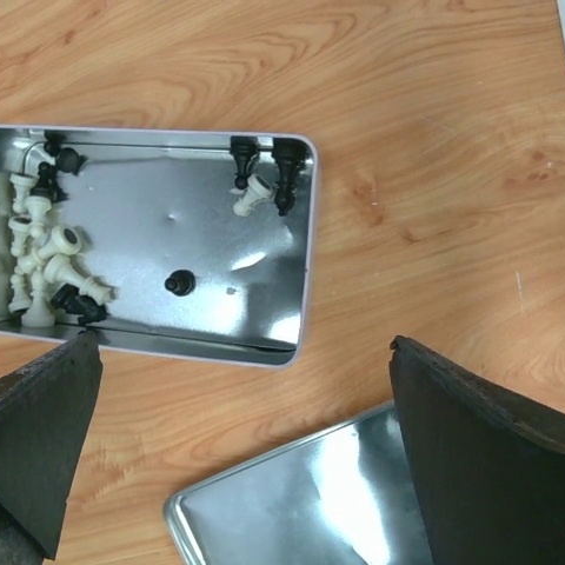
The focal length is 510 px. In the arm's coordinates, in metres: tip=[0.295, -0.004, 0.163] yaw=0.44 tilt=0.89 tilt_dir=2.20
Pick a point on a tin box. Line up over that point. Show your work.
Tin box: pixel (277, 294)
Spot straight below the gripper: (295, 317)
Gap right in the picture ≈ -0.016 m
Gap up in the picture ≈ 0.010 m
Picture right, in the arm's axes = (cos(yaw), sin(yaw)) = (cos(0.44), sin(0.44)) = (0.905, 0.426)
Picture up, in the arm's axes = (-sin(yaw), cos(yaw)) = (-0.426, 0.905)
Move = gap right * picture right + gap up * picture up = -0.016 * (0.905, 0.426) + 0.010 * (-0.426, 0.905) = (-0.019, 0.002) m
Target = tip + move = (0.295, -0.004) + (-0.019, 0.002) = (0.276, -0.002) m
Length of the move = sqrt((-0.019)^2 + 0.002^2) = 0.019 m
Already lined up (within 0.02 m)? 0.019 < 0.02, so yes
